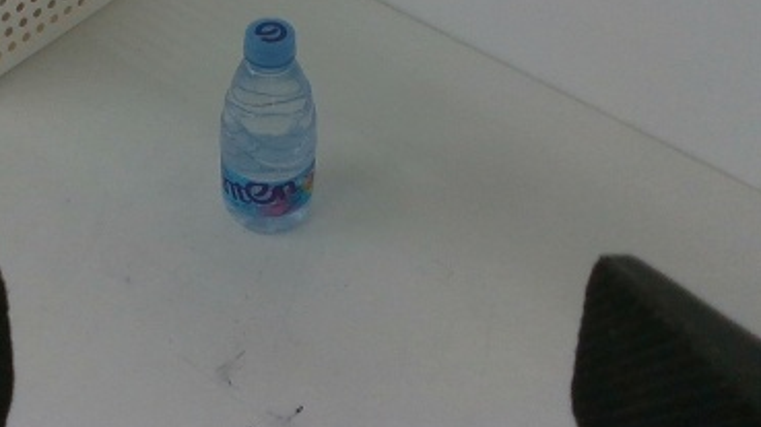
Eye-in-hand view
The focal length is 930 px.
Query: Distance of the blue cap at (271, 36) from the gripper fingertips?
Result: 43.3 centimeters
